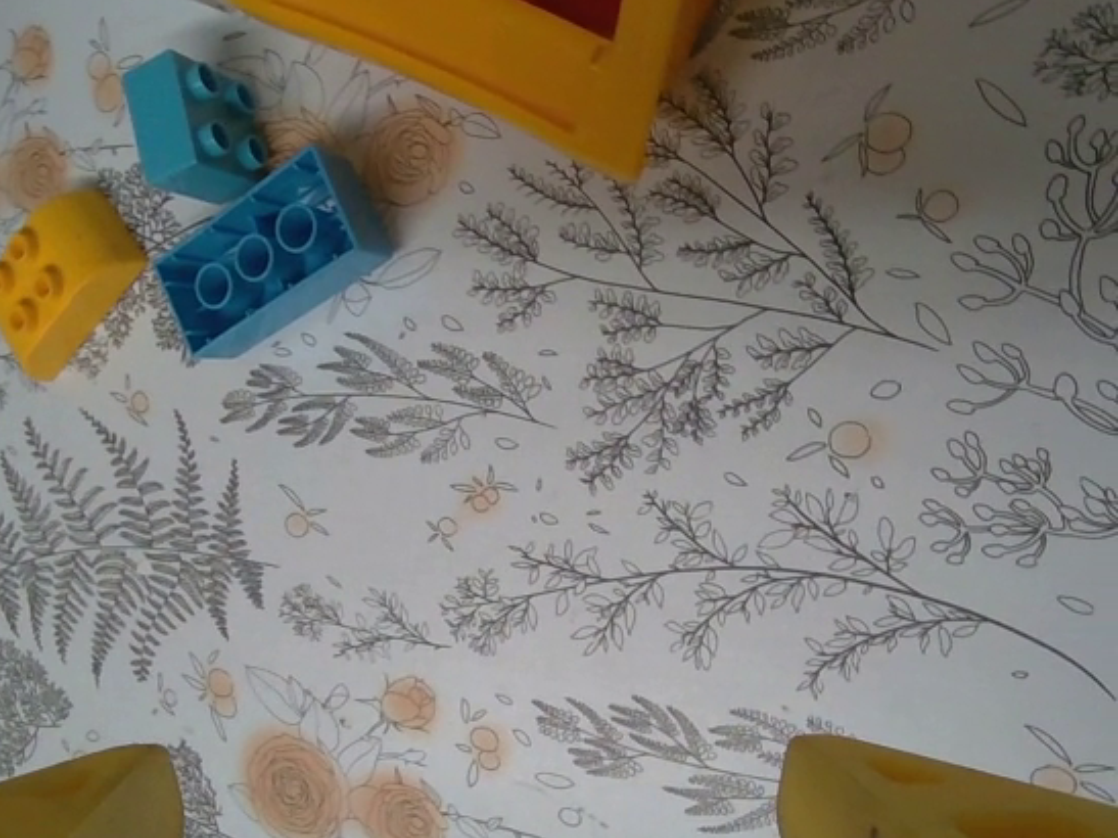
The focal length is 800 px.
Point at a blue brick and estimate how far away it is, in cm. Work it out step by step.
Location: (203, 148)
Edge pixels: (138, 141), (255, 111)
Span in the image = √((255 - 138)² + (141 - 111)²) = 121 px
Actual span ≈ 3.5 cm
Depth = focal length · actual span / span in the image = 800 · 3.5 / 121 = 23.1 cm
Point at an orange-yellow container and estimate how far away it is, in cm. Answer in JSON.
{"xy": [579, 86], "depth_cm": 16.6}
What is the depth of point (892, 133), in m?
0.178
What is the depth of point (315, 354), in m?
0.243
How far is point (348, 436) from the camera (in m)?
0.242
